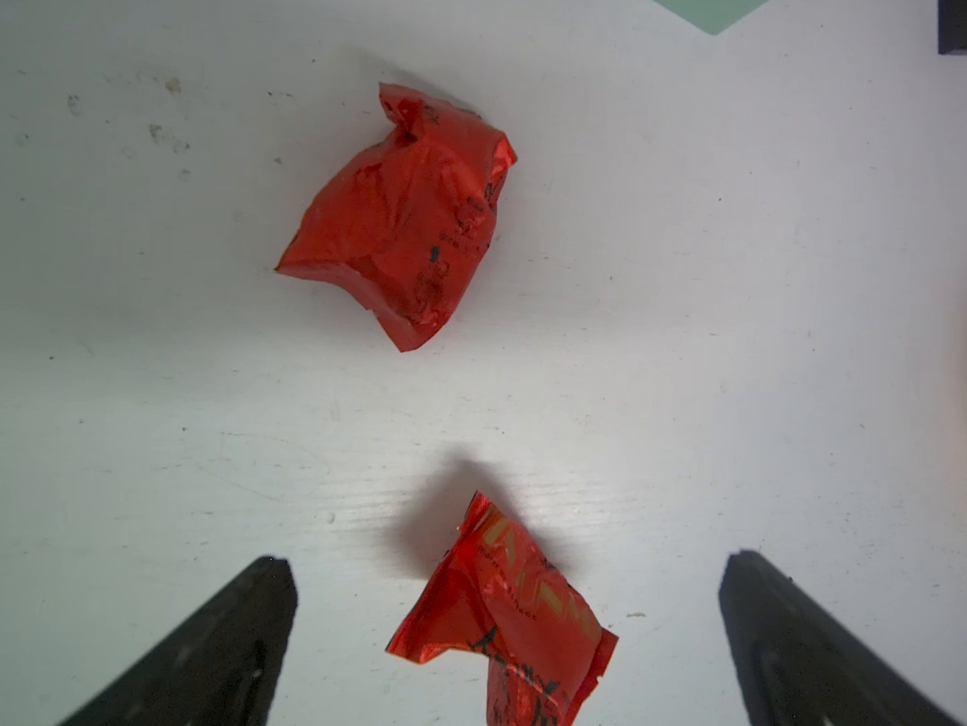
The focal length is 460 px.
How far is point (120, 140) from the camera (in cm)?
14.3
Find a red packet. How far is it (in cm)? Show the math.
Location: (498, 606)
Endpoints: (435, 572), (590, 692)
Span in pixels = sqrt((590 - 435)^2 + (692 - 572)^2) = 196 px
Actual span ≈ 7.0 cm
Distance from the camera = focal length * actual span / span in pixels = 460 * 7.0 / 196 = 16.4 cm
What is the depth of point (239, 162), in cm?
15.3
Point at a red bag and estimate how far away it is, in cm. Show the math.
Location: (399, 224)
Endpoints: (337, 173), (481, 258)
Span in pixels = sqrt((481 - 337)^2 + (258 - 173)^2) = 167 px
Actual span ≈ 5.2 cm
Distance from the camera = focal length * actual span / span in pixels = 460 * 5.2 / 167 = 14.3 cm
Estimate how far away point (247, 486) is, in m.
0.162
